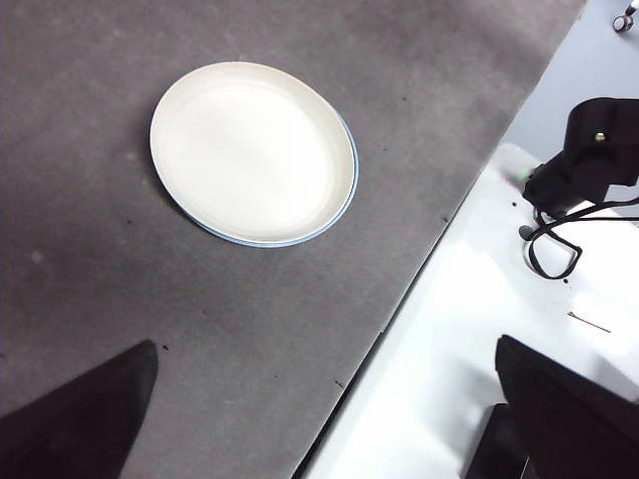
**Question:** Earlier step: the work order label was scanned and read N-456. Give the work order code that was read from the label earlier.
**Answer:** The work order code was N-456.

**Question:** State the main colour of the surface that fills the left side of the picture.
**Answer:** The surface on the left side is dark grey.

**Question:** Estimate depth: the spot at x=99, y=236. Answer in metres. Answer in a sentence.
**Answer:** Seen from the camera, the spot at x=99, y=236 lies at a depth of 0.421 m.

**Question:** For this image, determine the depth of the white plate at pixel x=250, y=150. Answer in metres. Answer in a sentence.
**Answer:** The estimated depth of the white plate at pixel x=250, y=150 from the camera is 0.485 m.

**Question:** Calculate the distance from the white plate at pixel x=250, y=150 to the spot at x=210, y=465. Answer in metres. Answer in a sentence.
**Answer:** The real-world distance between the white plate at pixel x=250, y=150 and the spot at x=210, y=465 is approximately 0.299 m.

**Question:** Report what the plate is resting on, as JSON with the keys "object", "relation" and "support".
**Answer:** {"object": "plate", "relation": "on", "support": "grey surface"}

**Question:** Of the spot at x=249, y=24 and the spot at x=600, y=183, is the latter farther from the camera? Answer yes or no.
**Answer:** no

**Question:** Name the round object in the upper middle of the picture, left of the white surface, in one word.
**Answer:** Plate

